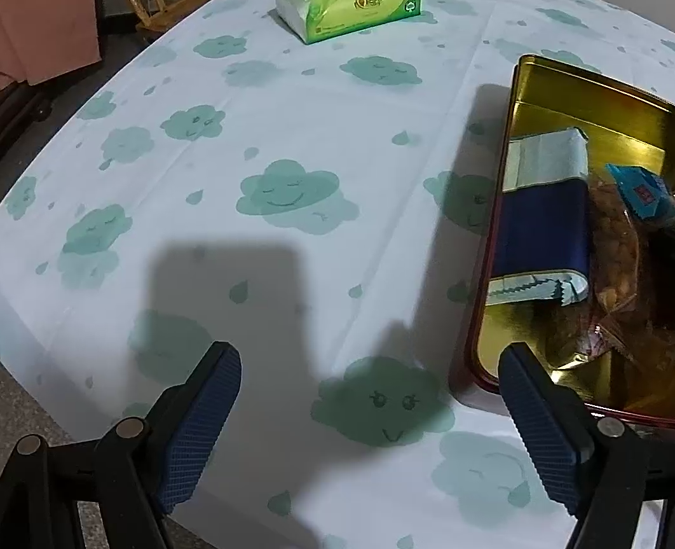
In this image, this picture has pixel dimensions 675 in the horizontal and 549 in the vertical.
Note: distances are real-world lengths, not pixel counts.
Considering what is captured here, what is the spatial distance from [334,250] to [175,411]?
0.151 meters

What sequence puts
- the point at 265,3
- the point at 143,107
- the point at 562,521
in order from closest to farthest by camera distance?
the point at 562,521 < the point at 143,107 < the point at 265,3

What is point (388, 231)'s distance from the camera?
224 millimetres

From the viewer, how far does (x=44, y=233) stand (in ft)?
0.847

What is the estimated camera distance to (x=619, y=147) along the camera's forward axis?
0.233m

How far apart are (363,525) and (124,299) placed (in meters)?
0.186

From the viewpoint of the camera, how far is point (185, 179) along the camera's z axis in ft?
0.858

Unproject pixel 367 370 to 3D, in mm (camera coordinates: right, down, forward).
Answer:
(14, 47, 188)

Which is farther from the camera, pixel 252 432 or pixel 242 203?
pixel 242 203

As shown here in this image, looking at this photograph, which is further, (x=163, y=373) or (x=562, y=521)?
(x=163, y=373)

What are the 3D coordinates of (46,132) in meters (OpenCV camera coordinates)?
(-1.395, -0.625, 1.384)

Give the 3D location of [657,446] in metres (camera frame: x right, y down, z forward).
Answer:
(0.070, 0.041, 0.059)

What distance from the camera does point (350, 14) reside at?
311 millimetres

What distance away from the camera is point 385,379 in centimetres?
18.5

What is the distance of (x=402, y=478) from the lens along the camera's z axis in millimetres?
162

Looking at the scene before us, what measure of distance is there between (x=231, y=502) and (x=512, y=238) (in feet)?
0.641

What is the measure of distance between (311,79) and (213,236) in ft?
0.539

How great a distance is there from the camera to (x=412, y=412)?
176mm

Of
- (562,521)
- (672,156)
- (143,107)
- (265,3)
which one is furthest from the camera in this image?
(265,3)

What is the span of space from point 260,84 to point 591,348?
1.019 ft

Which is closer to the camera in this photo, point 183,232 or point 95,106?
point 183,232

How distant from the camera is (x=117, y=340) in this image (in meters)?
0.209
